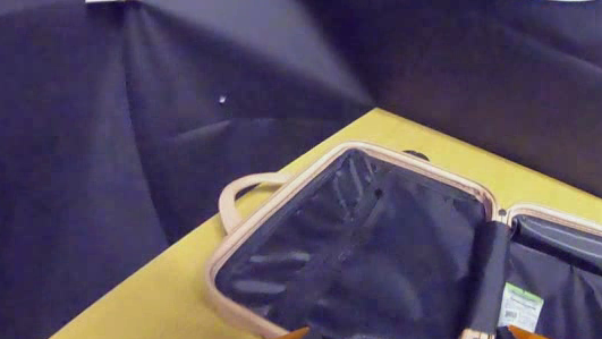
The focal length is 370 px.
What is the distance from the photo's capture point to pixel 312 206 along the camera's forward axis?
0.395m

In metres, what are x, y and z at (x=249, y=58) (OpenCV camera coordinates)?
(-0.098, -0.214, 0.603)

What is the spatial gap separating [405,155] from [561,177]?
0.329m

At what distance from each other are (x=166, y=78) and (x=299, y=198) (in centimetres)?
35.7

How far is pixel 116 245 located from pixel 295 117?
0.447 m

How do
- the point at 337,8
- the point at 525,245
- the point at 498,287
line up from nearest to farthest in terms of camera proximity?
the point at 498,287 → the point at 525,245 → the point at 337,8

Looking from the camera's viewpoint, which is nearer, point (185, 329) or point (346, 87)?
point (185, 329)

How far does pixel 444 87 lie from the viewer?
546 mm

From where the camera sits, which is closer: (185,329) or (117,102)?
(185,329)

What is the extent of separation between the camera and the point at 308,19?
57.9cm

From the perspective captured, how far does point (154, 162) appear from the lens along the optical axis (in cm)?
62.5

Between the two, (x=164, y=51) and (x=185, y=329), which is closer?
(x=185, y=329)

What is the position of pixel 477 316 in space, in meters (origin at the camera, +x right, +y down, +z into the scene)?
(0.140, 0.144, 0.255)

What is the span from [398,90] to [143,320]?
54.9 centimetres

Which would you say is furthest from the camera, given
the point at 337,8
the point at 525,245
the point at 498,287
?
the point at 337,8

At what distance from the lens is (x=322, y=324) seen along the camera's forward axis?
0.274 meters

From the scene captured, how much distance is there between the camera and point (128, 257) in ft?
2.100

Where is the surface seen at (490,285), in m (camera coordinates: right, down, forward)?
(0.166, 0.123, 0.282)

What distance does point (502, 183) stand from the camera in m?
0.540

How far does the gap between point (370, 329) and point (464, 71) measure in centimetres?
44.6

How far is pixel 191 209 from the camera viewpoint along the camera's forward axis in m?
0.692

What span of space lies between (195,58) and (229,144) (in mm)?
193

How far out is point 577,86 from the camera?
0.397 metres
